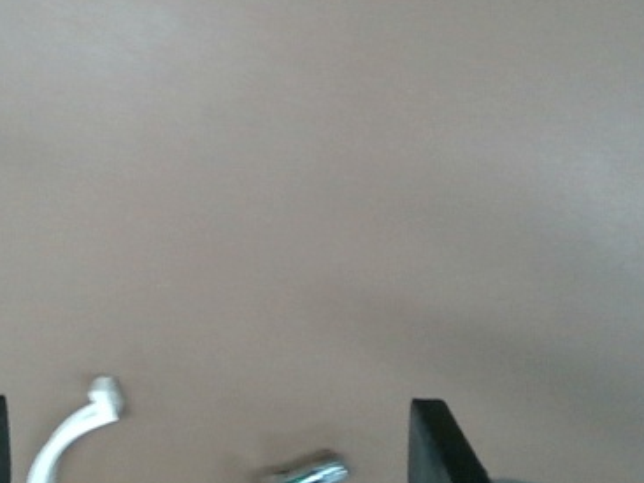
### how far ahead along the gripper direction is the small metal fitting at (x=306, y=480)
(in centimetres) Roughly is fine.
31 centimetres.

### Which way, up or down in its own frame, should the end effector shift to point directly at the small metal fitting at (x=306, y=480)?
Down.

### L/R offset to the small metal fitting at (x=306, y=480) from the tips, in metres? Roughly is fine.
Right by 0.05 metres.

